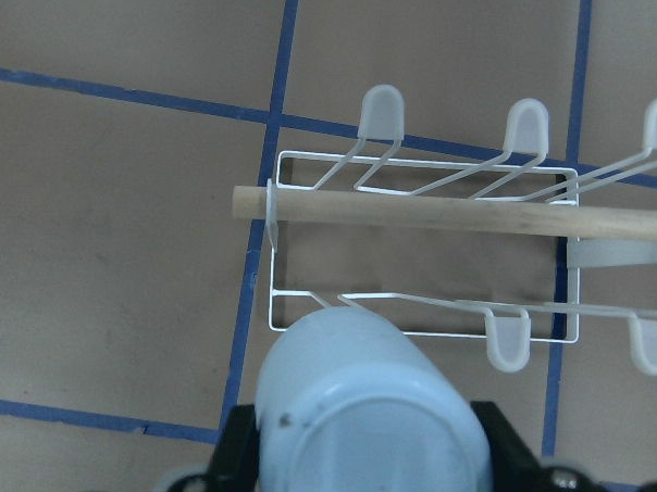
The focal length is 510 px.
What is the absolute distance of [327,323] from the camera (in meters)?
0.18

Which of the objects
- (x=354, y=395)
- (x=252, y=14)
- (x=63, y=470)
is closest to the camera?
(x=354, y=395)

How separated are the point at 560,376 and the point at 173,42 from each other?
389 millimetres

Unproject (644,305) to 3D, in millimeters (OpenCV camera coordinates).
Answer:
(246, 47, 394)

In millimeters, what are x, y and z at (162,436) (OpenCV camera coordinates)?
(-118, 136, 360)

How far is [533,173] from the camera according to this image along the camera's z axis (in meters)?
0.40

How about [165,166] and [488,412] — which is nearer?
[488,412]

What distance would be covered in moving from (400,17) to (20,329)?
1.215ft

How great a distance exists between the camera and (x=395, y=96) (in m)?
0.23

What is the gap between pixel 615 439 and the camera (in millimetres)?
383

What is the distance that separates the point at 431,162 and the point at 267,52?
153 millimetres

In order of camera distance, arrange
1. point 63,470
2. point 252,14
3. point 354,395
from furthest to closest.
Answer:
point 252,14 > point 63,470 > point 354,395

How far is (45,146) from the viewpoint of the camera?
1.220 ft

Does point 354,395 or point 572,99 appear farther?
point 572,99

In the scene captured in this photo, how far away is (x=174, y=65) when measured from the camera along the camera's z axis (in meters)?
0.38

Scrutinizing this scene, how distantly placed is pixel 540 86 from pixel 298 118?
0.639 feet

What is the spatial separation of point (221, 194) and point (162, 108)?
0.262 ft

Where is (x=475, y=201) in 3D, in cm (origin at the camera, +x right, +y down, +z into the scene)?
(6.2, -1.9, 21.3)

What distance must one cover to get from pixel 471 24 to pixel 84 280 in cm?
35.7

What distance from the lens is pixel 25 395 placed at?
14.01 inches

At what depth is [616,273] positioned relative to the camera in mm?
393

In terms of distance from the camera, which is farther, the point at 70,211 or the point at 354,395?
the point at 70,211

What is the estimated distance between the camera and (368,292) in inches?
14.92
